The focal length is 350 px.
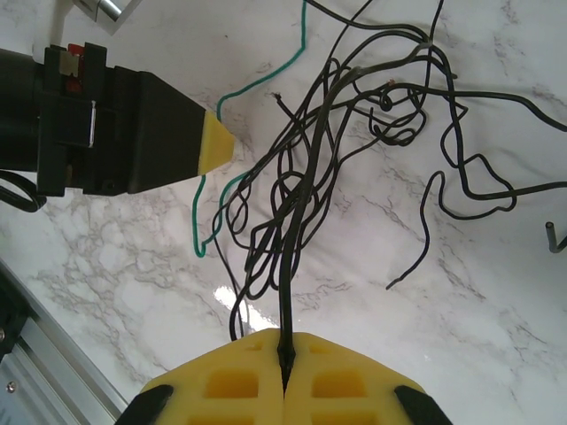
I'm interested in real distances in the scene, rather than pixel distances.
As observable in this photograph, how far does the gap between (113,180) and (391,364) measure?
0.585ft

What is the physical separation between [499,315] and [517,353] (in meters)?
0.020

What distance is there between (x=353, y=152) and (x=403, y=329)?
0.109 m

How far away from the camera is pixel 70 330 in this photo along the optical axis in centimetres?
30.3

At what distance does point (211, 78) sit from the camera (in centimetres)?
27.0

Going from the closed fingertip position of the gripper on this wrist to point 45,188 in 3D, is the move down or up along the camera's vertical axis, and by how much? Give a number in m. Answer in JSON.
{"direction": "up", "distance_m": 0.046}

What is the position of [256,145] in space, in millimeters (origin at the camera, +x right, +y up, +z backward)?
(-19, 49, -247)

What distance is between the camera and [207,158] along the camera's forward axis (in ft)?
0.633

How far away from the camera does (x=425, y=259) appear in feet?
0.642

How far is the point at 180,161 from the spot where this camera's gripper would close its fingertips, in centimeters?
12.2

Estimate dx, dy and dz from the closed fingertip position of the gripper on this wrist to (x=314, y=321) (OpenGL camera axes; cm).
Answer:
(1.9, -3.1, -12.4)

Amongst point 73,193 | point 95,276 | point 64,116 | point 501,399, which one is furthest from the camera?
point 73,193

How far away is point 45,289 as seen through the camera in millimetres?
322

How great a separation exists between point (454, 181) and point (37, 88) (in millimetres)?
210

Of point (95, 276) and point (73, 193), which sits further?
point (73, 193)

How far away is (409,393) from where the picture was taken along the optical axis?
0.061 meters

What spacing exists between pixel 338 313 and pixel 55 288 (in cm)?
26.4

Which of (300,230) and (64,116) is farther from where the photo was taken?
(300,230)

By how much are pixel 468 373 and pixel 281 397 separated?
0.162 metres

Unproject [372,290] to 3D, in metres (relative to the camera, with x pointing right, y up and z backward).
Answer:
(0.052, -0.044, -0.205)

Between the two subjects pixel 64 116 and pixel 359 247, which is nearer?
pixel 64 116

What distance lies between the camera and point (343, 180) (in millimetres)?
219

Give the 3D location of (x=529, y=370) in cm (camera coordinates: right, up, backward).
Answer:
(12.2, -7.7, -17.2)

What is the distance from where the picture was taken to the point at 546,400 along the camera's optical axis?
0.551 ft

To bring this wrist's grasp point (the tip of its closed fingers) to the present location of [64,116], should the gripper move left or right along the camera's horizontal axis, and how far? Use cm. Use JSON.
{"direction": "left", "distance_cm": 8.8}

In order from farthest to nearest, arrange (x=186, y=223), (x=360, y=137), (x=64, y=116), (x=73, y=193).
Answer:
(x=73, y=193), (x=186, y=223), (x=360, y=137), (x=64, y=116)

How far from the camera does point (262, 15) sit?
25.7 cm
